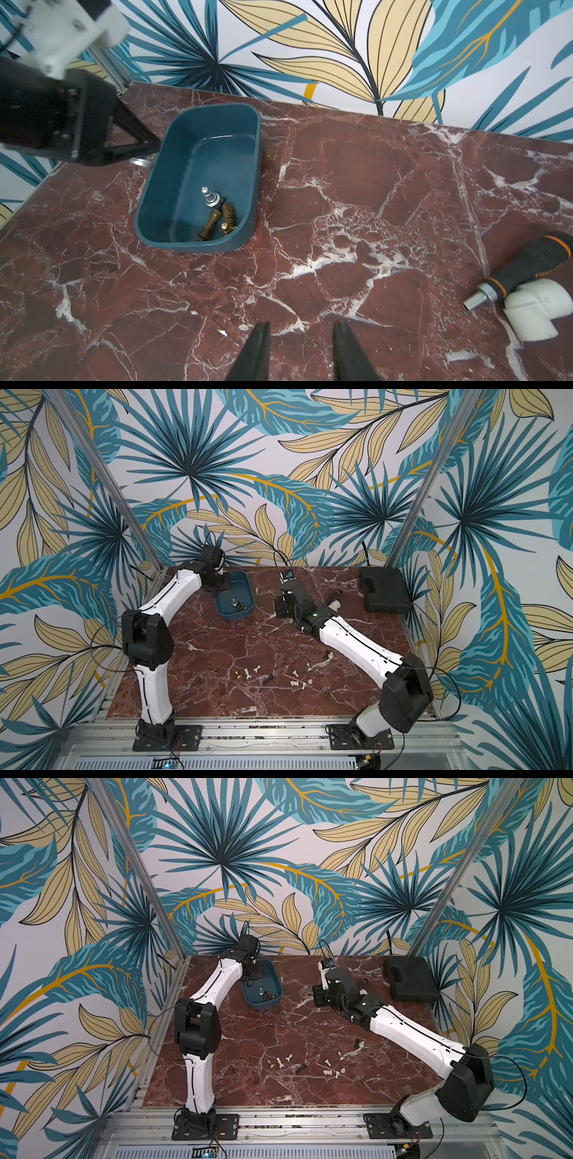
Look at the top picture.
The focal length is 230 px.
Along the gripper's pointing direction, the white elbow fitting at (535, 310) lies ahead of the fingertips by 11.5 cm.
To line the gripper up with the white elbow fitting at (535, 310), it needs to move 25.5 cm right.
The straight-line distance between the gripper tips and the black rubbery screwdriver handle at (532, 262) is 33.3 cm.
